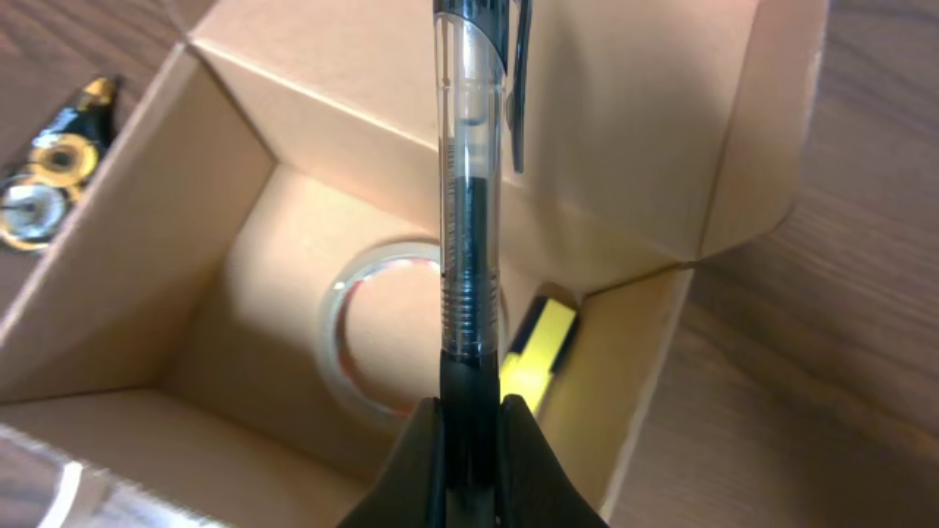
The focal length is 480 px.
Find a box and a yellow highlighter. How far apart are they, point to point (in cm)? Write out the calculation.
Box: at (269, 173), depth ≈ 25.2 cm
Yellow highlighter: at (543, 339), depth ≈ 23.8 cm
Offset in the image plane ≈ 16.7 cm
Depth offset = 25.2 - 23.8 = 1.4 cm
Distance = sqrt(offset in the image plane^2 + depth offset^2) = sqrt(16.7^2 + 1.4^2) = 16.8 cm
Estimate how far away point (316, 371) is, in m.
0.24
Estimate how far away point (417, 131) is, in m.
0.17
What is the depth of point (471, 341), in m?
0.08
